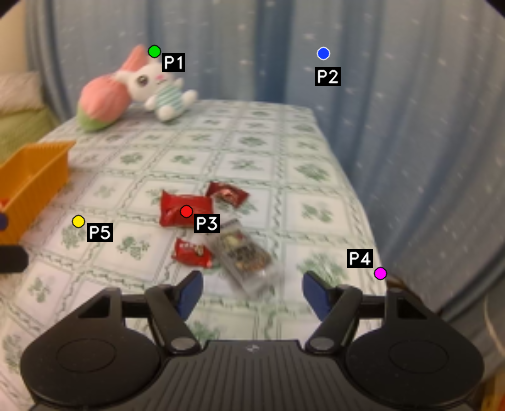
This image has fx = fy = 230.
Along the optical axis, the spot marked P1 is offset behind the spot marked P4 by 48.4 centimetres.
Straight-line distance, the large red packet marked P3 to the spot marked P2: 59.1 centimetres.
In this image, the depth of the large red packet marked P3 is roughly 24.2 centimetres.
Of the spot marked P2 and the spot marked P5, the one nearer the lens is the spot marked P5.
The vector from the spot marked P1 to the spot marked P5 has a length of 81.7 centimetres.
